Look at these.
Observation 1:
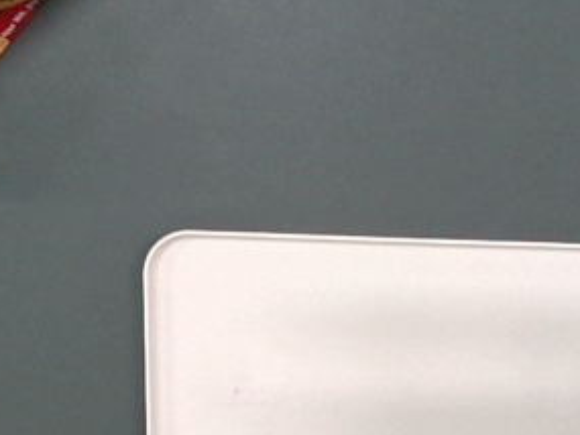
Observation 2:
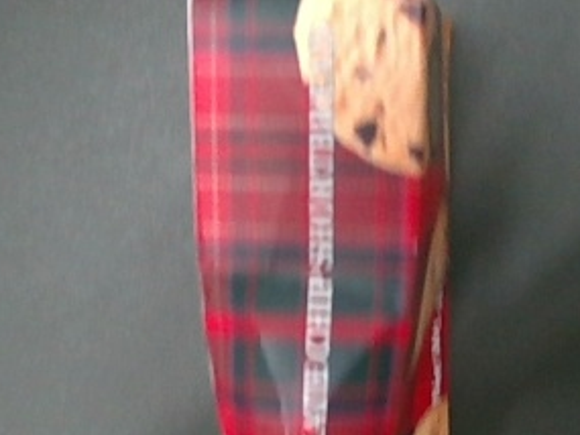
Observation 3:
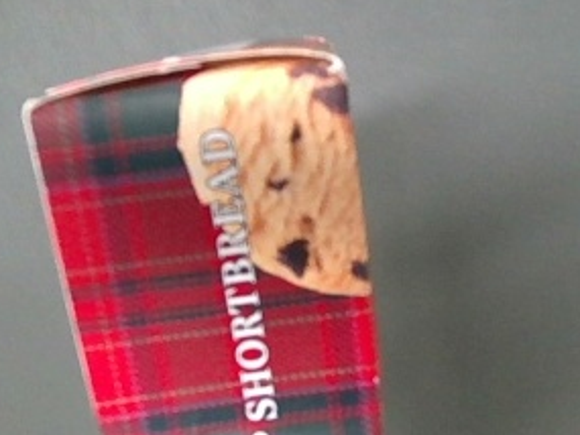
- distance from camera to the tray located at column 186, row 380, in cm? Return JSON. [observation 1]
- {"value_cm": 60.3}
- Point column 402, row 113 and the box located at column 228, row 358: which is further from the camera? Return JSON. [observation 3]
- {"value": "point column 402, row 113"}
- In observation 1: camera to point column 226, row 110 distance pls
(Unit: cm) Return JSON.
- {"value_cm": 57.6}
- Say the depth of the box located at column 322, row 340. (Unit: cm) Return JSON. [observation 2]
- {"value_cm": 15.1}
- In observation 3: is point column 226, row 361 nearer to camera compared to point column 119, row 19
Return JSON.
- {"value": true}
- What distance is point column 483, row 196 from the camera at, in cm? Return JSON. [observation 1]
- {"value_cm": 57.5}
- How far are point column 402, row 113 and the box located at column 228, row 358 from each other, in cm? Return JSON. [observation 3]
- {"value_cm": 24.1}
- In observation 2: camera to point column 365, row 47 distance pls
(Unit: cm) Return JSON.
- {"value_cm": 14.3}
